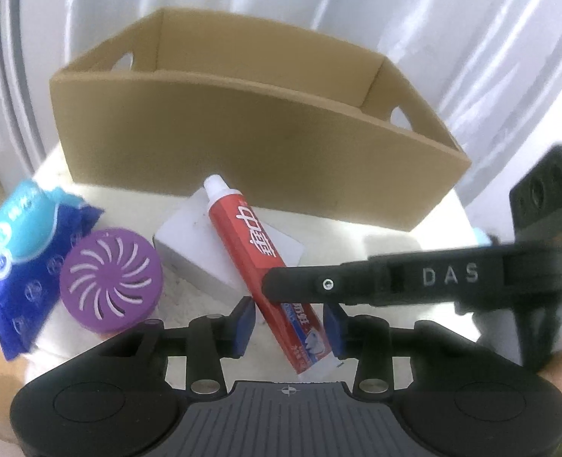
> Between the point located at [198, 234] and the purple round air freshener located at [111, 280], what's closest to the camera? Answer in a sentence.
The closer one is the purple round air freshener.
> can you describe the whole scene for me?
a black gripper is reaching in from the bottom and right, with its fingers around a slim red and white item on a pale surface. an open cardboard box sits behind it, and there's a white and grey object just under the red item. on the left are a round purple thing with a swirl pattern and a shiny blue package.
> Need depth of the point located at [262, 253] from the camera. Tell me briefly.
Looks like 158 millimeters.
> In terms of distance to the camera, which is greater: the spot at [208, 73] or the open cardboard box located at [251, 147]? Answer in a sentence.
The spot at [208, 73] is the more distant one.
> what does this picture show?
a black gripper at a long red and white item, with a cardboard box, a round purple object and a blue package nearby on a light surface.
